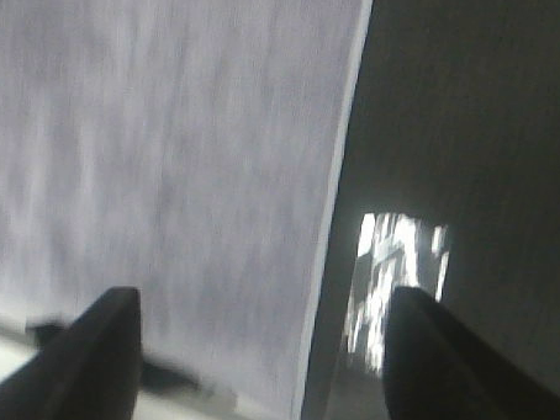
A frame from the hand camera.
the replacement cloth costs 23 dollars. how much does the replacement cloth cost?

it costs 23 dollars.

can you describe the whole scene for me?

a pale grey-purple cloth covers much of the left side, and a dark surface with a shiny white reflection is on the right. two dark, out-of-focus gripper fingers poke in from the bottom, and there's a lighter patch in the lower left corner.

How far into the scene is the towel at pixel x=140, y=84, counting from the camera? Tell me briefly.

Roughly 0.336 metres from the viewpoint.

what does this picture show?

a blurry close view of a greyish cloth lying next to a dark surface with a bright reflection on it, with two dark gripper fingers at the bottom.

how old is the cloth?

can't tell from a photo

